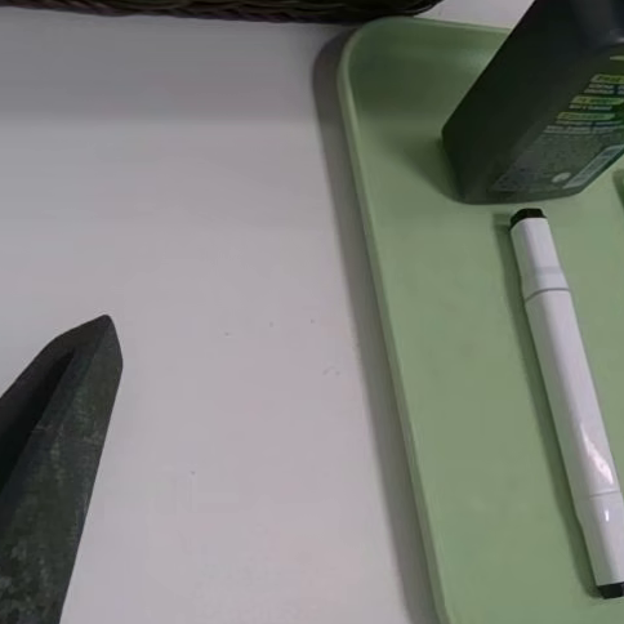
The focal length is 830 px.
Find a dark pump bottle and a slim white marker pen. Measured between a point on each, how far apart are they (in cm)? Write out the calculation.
Dark pump bottle: pixel (623, 38), depth ~ 25.3 cm
Slim white marker pen: pixel (571, 392), depth ~ 31.2 cm
Offset in the image plane ~ 11.0 cm
Depth offset = 31.2 - 25.3 = 5.9 cm
Straight-line distance = sqrt(offset in the image plane**2 + depth offset**2) = sqrt(11.0**2 + 5.9**2) = 12.5 cm
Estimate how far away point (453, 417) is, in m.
0.305
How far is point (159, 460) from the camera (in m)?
0.267
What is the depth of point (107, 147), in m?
0.297
